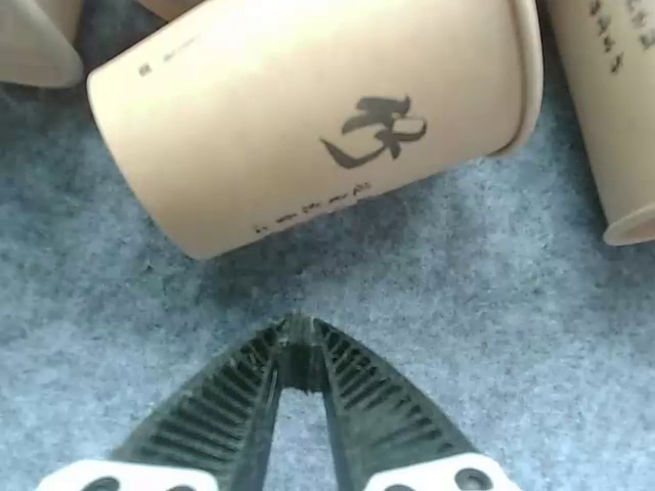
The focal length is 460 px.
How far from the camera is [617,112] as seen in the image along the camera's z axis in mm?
122

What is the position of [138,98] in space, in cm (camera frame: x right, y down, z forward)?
(-3.6, -2.8, 9.2)

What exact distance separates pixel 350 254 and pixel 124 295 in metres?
0.072

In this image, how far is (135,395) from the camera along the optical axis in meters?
0.140

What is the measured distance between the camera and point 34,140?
0.497 feet

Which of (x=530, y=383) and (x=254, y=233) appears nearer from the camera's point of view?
(x=254, y=233)

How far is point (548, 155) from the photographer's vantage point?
162 millimetres

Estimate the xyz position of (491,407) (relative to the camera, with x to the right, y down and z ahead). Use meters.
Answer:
(0.053, 0.053, 0.147)

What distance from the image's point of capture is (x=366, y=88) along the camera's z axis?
0.088 meters

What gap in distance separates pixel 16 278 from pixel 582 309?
180 millimetres

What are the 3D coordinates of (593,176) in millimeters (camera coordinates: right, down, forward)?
(93, -22, 161)

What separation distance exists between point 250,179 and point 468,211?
0.089 m

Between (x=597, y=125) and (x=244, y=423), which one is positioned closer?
(x=244, y=423)

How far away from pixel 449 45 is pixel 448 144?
0.020 metres

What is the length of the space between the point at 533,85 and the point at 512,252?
7.5 cm

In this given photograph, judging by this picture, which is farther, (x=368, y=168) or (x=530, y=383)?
(x=530, y=383)

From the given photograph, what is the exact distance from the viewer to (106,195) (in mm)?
150

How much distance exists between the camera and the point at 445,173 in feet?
0.520

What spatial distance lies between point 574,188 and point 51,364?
17.8cm

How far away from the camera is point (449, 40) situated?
3.36 inches

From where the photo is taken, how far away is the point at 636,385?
0.149 meters
